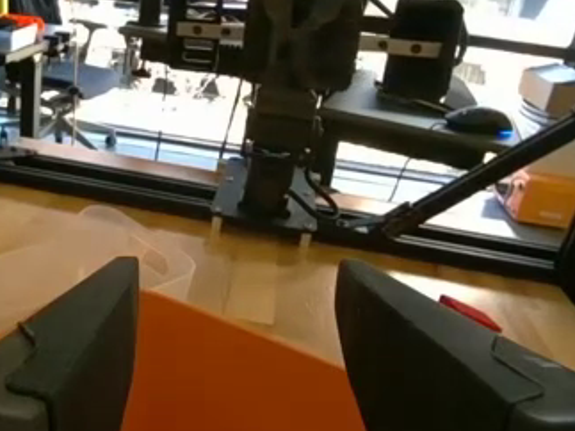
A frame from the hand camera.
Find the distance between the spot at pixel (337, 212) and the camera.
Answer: ~0.75 m.
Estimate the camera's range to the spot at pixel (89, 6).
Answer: ~3.17 m.
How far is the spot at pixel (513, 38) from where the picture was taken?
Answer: ~3.48 m.
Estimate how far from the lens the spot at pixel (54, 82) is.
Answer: ~2.77 m.
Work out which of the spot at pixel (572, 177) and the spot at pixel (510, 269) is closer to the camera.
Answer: The spot at pixel (510, 269).
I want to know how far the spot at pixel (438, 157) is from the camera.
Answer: ~1.10 m.
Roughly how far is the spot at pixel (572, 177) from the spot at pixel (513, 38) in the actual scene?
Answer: ~0.87 m.
